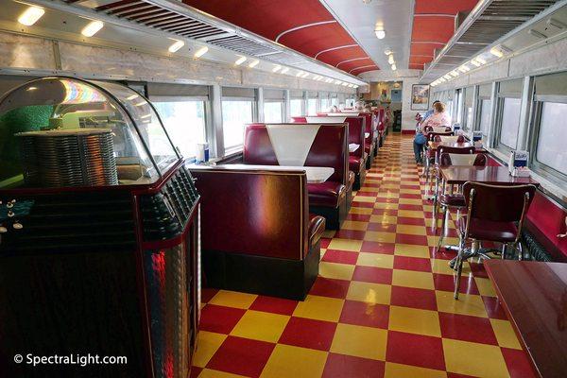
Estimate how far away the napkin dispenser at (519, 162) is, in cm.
405.5
